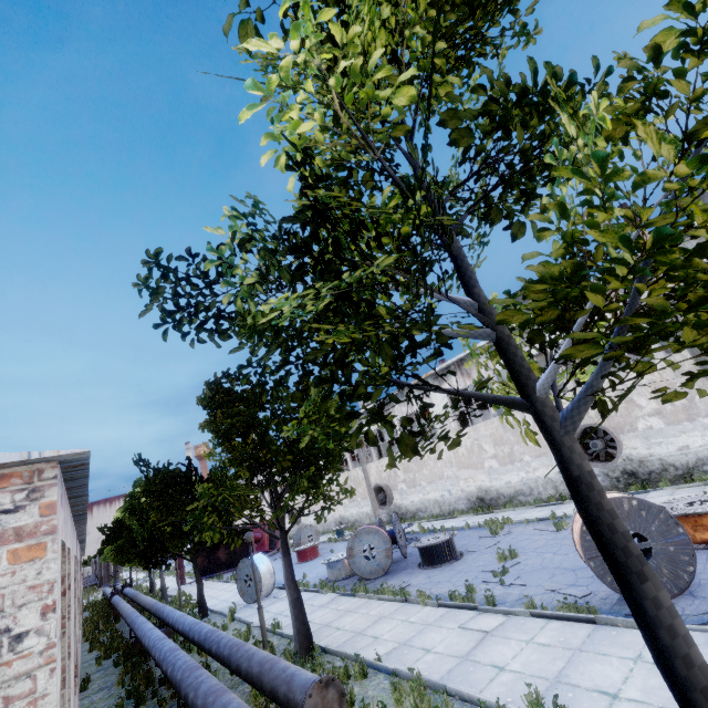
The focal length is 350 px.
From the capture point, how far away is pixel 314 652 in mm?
9008

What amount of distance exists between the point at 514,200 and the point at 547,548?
12.9 meters

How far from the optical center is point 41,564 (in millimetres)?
3355

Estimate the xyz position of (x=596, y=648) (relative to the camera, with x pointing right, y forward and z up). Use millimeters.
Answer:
(4467, 6512, -5423)

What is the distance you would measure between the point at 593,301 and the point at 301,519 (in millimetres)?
46103

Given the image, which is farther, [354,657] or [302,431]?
[354,657]

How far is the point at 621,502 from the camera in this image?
7965mm

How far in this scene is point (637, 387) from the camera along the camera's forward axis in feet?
55.4

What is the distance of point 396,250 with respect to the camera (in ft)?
12.8

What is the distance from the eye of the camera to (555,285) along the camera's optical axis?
2705 mm

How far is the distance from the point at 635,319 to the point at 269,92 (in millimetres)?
3201

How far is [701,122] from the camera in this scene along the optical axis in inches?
87.9

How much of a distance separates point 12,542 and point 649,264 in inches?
245

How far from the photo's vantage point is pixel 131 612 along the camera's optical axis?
17391mm

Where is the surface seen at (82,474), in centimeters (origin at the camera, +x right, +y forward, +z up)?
(-351, 458, -155)

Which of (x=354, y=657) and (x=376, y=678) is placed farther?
(x=354, y=657)

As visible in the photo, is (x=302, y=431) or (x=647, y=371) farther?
(x=302, y=431)

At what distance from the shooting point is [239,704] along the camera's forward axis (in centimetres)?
562

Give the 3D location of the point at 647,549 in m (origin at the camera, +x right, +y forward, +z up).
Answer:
(6.49, 7.83, -4.32)

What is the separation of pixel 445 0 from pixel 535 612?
11449 millimetres

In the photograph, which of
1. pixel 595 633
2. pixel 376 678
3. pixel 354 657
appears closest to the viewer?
pixel 595 633

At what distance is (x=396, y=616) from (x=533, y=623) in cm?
428

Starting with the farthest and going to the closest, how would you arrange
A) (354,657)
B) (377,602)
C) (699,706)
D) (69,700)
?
(377,602) → (354,657) → (69,700) → (699,706)
